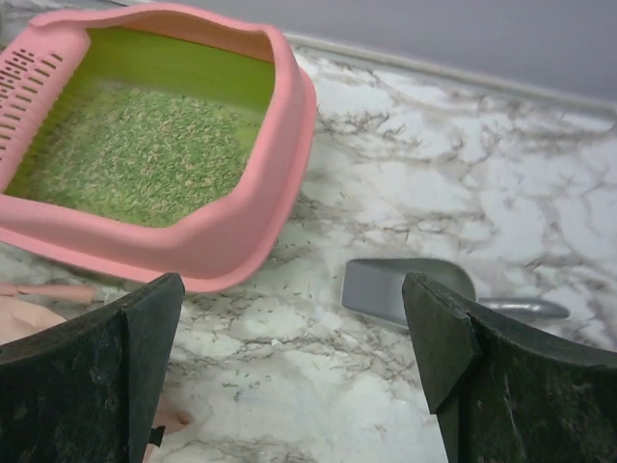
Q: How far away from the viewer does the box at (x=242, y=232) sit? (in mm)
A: 319
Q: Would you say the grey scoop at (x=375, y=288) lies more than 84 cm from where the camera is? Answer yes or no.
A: No.
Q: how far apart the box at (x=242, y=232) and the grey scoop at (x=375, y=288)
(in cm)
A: 16.7
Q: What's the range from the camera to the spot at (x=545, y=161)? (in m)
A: 0.486
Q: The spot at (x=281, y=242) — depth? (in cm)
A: 44.3
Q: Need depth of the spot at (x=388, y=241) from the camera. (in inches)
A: 17.5
